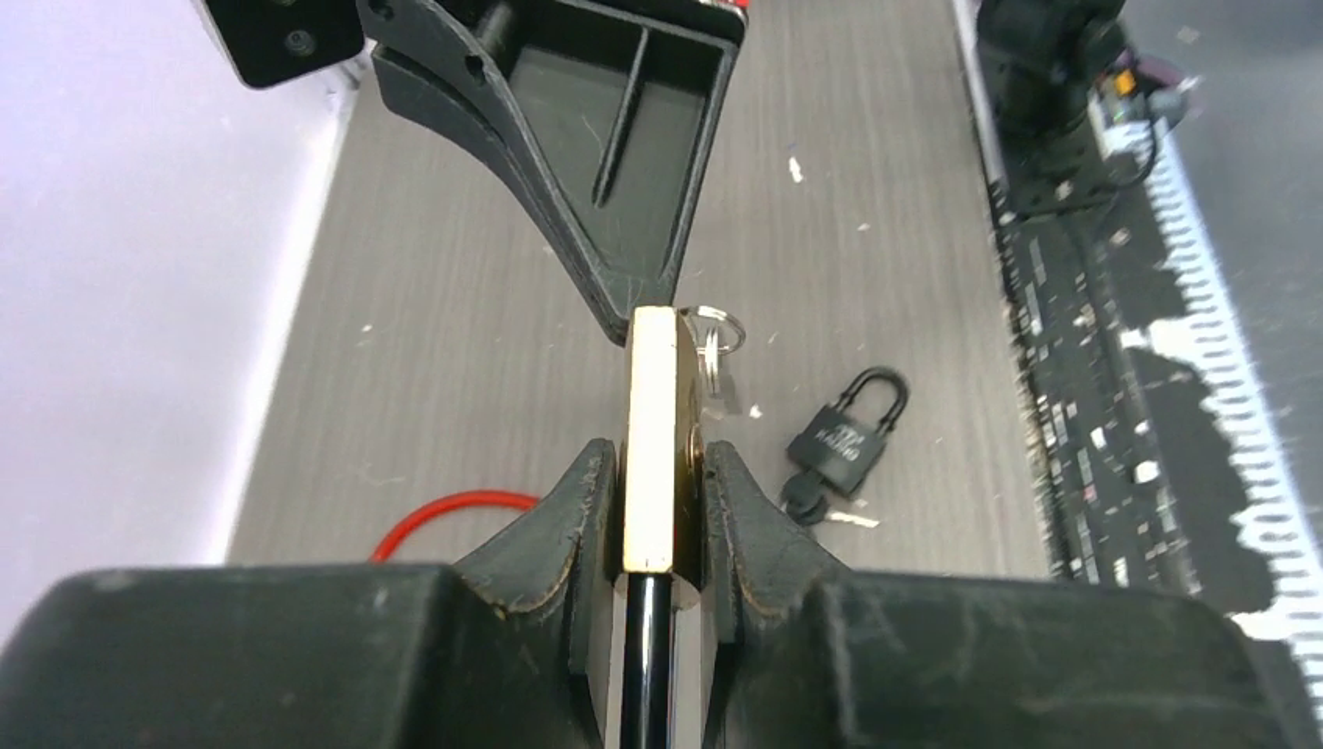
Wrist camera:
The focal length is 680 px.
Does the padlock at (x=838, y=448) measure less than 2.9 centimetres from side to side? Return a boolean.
False

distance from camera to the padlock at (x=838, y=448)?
0.475 metres, roughly.

